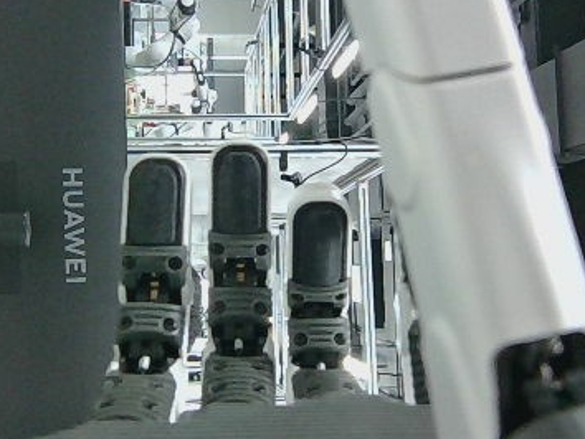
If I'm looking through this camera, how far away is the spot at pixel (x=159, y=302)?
around 20.1 centimeters
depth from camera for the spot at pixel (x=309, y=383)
around 20.4 centimeters
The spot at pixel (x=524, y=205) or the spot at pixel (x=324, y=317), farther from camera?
the spot at pixel (x=324, y=317)
